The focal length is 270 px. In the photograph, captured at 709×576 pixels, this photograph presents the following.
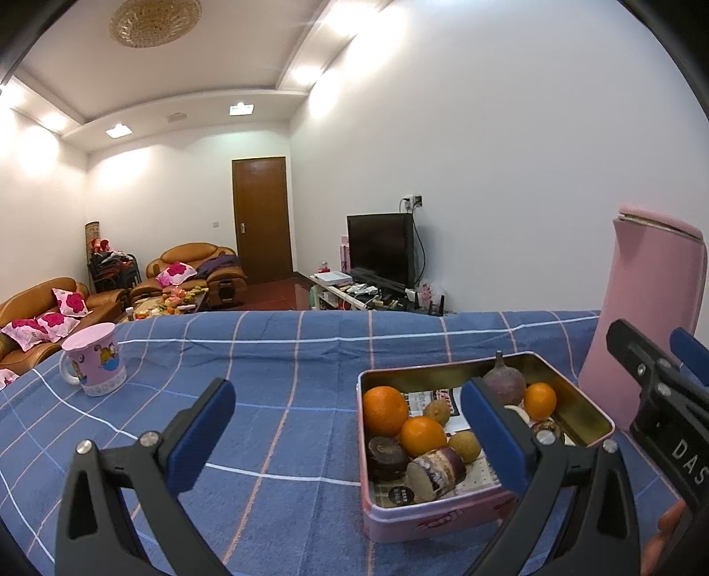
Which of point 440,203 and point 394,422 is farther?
point 440,203

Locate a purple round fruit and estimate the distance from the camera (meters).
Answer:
(504,383), 0.213 meters

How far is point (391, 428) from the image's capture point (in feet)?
0.67

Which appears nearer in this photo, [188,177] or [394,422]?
[394,422]

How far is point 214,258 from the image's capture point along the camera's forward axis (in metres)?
3.34

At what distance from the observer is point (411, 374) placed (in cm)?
25.4

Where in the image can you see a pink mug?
(94,360)

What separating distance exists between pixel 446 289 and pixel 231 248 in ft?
11.52

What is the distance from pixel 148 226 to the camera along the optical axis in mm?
3234

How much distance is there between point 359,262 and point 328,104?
1.95m

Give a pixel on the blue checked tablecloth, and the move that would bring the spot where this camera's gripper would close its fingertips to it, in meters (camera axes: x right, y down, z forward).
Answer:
[266, 363], offset (-0.097, 0.039, 0.184)

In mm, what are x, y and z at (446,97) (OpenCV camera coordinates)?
(553, -1141, 1114)

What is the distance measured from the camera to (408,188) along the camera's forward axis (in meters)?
1.61

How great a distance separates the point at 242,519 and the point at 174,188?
4512 millimetres

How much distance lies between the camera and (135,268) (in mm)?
3139

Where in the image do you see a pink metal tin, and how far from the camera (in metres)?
(443, 519), 0.111 metres

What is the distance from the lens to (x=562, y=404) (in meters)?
0.19

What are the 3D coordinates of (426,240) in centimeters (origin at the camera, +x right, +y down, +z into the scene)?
(48.0, -37.9, 156.2)

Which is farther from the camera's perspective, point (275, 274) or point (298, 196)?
point (275, 274)

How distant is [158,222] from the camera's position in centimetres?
330.3

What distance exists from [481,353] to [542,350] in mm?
90
